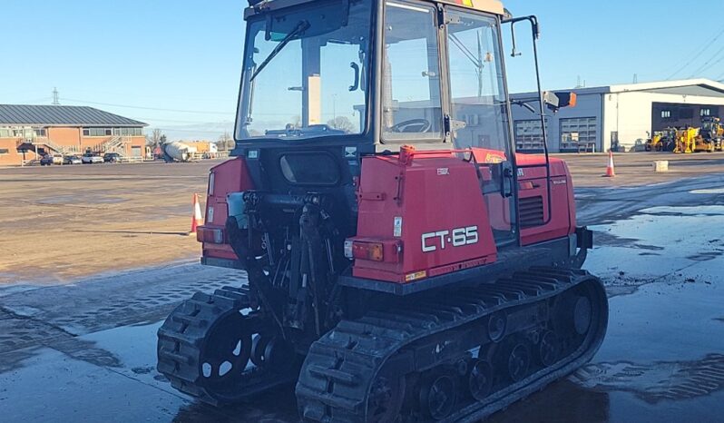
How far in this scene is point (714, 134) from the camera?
55.9 meters

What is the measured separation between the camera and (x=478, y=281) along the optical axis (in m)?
5.76

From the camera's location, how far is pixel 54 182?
37156mm

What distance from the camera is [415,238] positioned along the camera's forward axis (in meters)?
4.71

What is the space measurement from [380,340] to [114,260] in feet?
29.8

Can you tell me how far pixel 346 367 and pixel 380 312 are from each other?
0.67 m

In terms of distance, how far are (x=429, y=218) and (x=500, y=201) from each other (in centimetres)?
128

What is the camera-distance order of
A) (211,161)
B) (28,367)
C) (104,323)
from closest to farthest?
(28,367) → (104,323) → (211,161)

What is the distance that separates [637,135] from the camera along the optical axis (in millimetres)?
63781

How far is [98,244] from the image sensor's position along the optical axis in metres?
14.5

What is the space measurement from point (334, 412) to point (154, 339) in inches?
146

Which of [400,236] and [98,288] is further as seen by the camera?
[98,288]

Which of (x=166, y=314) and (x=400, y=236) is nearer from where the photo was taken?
(x=400, y=236)

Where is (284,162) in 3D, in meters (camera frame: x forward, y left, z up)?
(5.63, 0.59, 0.37)

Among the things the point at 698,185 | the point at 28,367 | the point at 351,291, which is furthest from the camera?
the point at 698,185

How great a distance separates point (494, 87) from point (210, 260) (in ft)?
8.81

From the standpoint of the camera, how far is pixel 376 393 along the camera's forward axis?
471cm

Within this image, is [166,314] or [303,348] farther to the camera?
[166,314]

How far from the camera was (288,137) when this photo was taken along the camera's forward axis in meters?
5.49

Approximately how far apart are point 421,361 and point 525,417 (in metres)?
1.05

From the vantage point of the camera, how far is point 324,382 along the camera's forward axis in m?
4.61

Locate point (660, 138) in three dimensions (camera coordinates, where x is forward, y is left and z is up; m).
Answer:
(59.25, -23.77, 5.83)

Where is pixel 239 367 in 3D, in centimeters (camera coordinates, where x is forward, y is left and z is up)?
(605, 100, -127)
